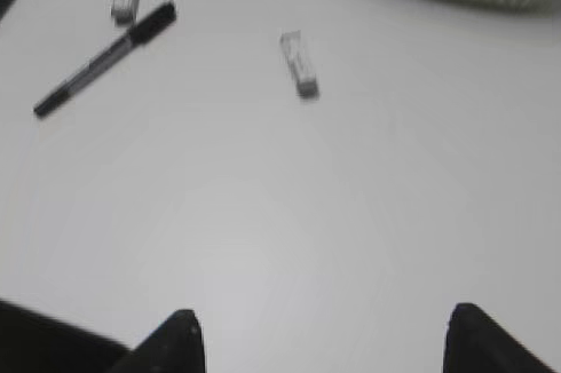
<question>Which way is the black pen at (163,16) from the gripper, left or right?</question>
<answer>left</answer>
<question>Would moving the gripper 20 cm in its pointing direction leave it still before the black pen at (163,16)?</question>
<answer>yes</answer>
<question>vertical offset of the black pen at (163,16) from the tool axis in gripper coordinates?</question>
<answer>up by 4.6 cm</answer>
